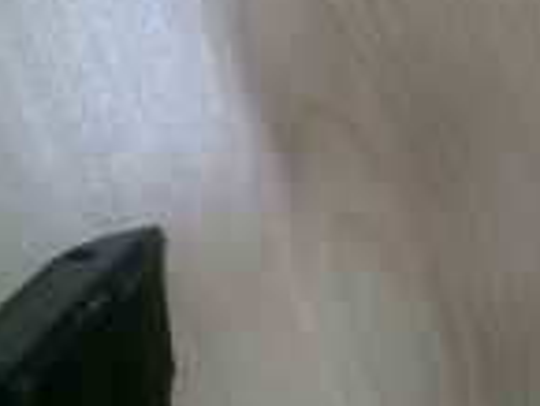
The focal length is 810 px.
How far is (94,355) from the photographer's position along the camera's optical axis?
8.3 centimetres

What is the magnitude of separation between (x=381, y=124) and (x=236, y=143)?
26mm

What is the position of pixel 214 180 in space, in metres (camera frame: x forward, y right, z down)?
(0.152, -0.009, -0.004)

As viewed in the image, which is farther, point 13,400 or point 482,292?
point 482,292

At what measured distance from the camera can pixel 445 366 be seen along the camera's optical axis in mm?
160

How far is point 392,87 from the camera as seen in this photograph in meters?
0.144

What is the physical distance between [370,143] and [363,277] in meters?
0.026

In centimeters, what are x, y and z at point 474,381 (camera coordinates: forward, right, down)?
(16.0, 4.2, 3.7)

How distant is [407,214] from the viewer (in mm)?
151

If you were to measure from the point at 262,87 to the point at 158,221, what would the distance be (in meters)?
0.032

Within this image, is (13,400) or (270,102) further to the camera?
(270,102)

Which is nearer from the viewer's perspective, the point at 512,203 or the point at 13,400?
the point at 13,400

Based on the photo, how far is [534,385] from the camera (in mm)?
159

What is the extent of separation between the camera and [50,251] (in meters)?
0.159

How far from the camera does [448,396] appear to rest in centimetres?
16.1

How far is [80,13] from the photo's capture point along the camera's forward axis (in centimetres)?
14.6

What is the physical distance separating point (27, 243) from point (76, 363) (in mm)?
85

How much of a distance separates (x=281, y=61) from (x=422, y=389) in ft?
0.233

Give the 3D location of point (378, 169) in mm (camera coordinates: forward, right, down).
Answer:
(149, 20, -6)

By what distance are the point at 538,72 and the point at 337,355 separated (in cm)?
6.7

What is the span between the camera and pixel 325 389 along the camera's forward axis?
16.3 cm
